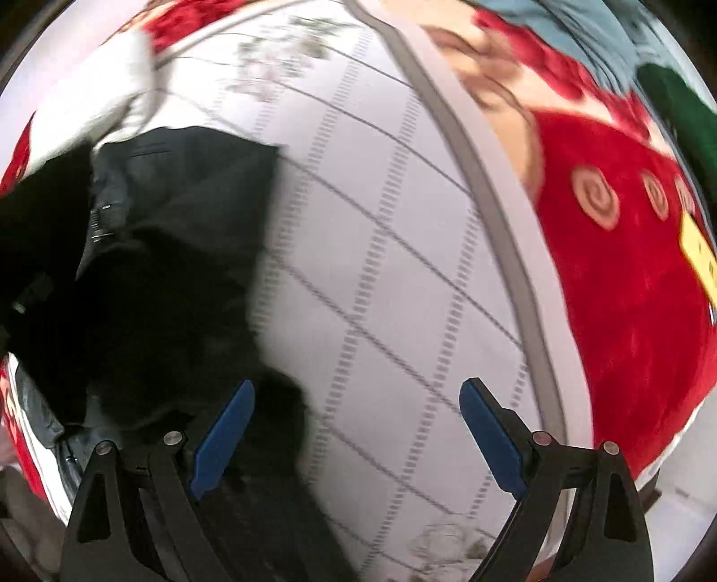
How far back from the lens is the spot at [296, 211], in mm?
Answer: 158mm
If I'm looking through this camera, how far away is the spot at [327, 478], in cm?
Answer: 14.5cm
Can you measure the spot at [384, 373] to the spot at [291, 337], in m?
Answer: 0.056m
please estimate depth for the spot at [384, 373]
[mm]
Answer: 150mm
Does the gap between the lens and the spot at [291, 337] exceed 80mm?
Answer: yes
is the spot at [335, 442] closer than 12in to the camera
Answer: yes
